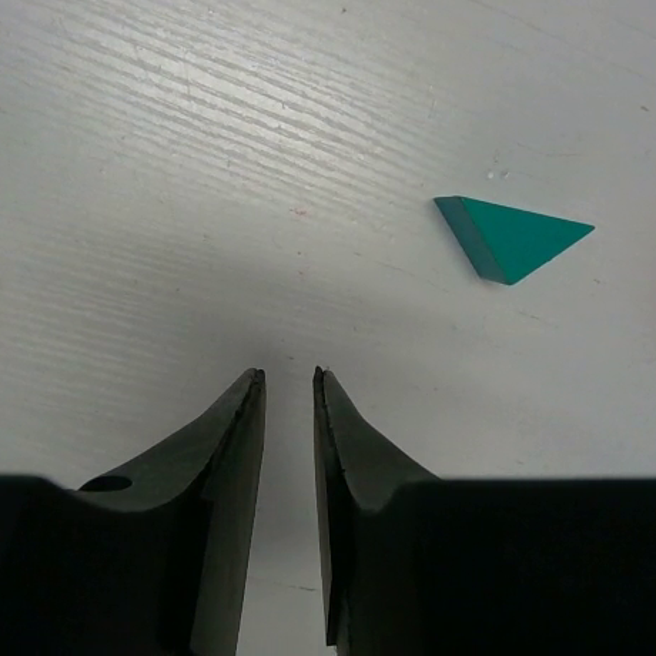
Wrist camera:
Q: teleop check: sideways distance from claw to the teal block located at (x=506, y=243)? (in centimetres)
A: Right by 6.9 centimetres
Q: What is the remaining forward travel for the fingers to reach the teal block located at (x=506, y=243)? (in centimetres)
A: 5.3 centimetres
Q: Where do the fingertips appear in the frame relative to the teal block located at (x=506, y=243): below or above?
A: Below
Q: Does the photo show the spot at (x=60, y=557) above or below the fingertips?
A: Below
